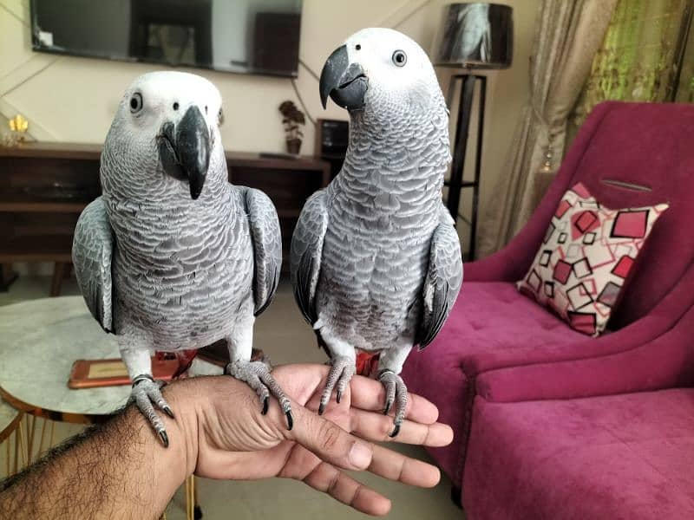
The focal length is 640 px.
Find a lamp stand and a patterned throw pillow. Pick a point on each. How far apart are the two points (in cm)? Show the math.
Lamp stand: pixel (463, 148), depth ≈ 291.8 cm
Patterned throw pillow: pixel (587, 258), depth ≈ 183.9 cm
Gap in the image plane ≈ 52.8 cm
Depth gap = 291.8 − 183.9 = 107.9 cm
Straight-line distance = √(gap in the image plane² + depth gap²) = √(52.8² + 107.9²) = 120.1 cm
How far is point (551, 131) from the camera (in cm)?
287.9
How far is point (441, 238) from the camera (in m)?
0.969
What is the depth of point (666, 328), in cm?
167.0
